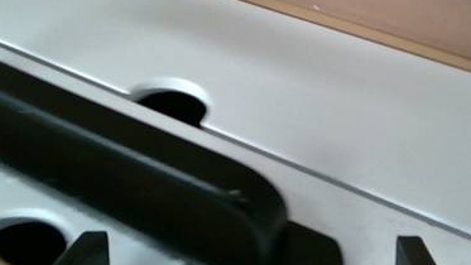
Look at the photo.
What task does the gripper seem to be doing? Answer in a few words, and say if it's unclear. Unclear, perhaps reaching for the black bar
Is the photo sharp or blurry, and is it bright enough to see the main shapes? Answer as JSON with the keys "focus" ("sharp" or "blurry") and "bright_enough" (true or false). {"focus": "blurry", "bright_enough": true}
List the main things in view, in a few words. long black bar, white surface with round holes, brown surface, black gripper tips
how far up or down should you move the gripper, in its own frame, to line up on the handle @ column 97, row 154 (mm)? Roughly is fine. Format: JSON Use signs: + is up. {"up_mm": 27}
